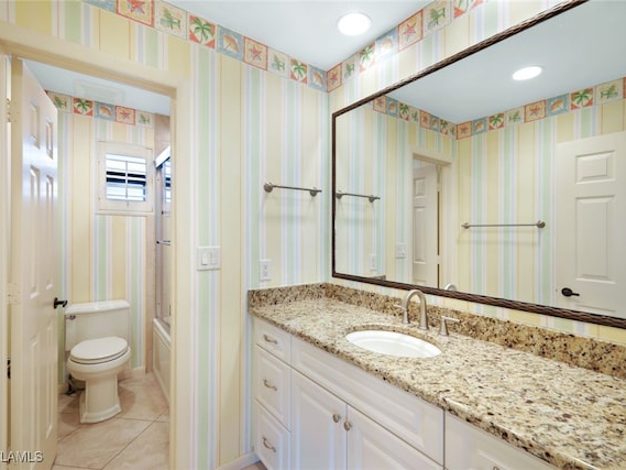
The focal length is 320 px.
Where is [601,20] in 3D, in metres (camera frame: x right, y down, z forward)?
(0.90, -0.67, 0.97)

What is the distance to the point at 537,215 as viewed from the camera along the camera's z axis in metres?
1.13

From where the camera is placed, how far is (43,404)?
1582mm

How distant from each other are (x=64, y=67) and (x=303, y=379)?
166 centimetres

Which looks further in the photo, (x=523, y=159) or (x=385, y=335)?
(x=385, y=335)

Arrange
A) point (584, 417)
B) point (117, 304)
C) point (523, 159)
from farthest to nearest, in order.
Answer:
point (117, 304), point (523, 159), point (584, 417)

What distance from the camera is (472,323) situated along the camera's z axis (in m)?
1.27

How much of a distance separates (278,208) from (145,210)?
5.55 feet

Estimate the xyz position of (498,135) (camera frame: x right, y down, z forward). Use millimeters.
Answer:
(748, -397, 1253)

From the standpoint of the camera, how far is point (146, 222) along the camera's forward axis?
2.92 meters

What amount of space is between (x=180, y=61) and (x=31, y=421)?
1.78m

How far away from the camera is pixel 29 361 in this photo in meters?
1.39

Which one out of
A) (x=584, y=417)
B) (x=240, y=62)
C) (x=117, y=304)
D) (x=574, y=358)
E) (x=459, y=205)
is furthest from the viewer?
(x=117, y=304)

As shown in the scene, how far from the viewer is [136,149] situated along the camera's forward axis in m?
2.88

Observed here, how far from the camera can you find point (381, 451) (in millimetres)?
991

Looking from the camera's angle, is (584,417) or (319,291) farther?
(319,291)

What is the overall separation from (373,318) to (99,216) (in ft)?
8.14

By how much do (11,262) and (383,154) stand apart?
1.77 m

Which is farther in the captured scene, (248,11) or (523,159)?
(248,11)

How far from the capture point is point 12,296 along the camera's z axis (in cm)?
128

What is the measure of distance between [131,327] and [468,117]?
9.93 ft

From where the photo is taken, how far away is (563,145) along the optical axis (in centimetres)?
105

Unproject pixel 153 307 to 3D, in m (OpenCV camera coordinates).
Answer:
(-1.45, 0.66, 2.90)
